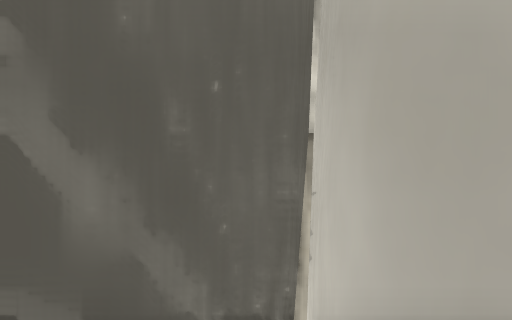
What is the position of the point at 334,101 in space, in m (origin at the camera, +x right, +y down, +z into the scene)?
(0.148, -0.110, 0.352)

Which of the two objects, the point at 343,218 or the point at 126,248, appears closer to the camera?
the point at 126,248

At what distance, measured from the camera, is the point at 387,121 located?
0.323ft

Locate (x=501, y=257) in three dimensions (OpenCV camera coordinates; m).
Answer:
(0.049, 0.020, 0.038)

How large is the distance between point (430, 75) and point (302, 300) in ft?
6.527

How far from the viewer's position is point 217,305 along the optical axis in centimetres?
14.2

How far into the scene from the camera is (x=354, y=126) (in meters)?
0.175

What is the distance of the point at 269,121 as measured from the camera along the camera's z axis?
28.1 cm

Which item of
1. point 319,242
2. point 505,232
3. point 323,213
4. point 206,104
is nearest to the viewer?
point 505,232

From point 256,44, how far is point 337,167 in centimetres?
19.1

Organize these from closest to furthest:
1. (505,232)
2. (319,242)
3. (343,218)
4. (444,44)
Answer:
(505,232), (444,44), (343,218), (319,242)

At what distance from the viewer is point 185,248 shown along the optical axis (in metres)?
0.100

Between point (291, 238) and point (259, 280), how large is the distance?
59.3 cm

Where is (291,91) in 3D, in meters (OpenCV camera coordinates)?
(0.102, -0.196, 0.535)

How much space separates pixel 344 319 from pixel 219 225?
5.99 inches

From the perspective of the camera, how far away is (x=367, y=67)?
142 mm

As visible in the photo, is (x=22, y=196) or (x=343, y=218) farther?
(x=343, y=218)

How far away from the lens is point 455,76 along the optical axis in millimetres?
52

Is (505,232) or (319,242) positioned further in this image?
(319,242)

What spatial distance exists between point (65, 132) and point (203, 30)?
0.090 metres

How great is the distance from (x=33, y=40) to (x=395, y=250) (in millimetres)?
137

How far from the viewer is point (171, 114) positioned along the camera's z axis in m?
0.085

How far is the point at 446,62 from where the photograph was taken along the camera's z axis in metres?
0.056
